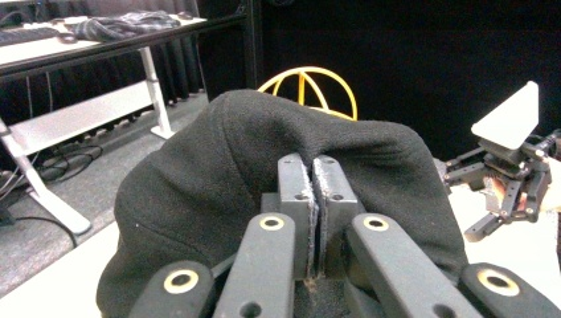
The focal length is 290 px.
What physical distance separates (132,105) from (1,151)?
68.2 centimetres

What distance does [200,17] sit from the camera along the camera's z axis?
1.43m

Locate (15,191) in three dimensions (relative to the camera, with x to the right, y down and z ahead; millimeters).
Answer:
(-1372, 166, 1474)

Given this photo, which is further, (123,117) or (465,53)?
(123,117)

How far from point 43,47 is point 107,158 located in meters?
0.86

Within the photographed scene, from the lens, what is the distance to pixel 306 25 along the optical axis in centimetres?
138.3

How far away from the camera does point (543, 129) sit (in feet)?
3.63

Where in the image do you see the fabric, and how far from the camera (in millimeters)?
(291, 133), 107 millimeters

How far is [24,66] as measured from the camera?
816 mm

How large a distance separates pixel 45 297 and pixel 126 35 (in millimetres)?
962

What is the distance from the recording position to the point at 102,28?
1.00 metres

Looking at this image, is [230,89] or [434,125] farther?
[230,89]

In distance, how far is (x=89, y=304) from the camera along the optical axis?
0.36 meters

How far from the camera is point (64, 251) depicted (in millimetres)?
1178

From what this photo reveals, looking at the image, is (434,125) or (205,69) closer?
(434,125)

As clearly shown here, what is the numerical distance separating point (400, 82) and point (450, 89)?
0.20 metres

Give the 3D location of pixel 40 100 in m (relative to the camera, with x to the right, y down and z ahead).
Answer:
(-1.283, -0.316, 1.520)

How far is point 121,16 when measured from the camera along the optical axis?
3.652ft
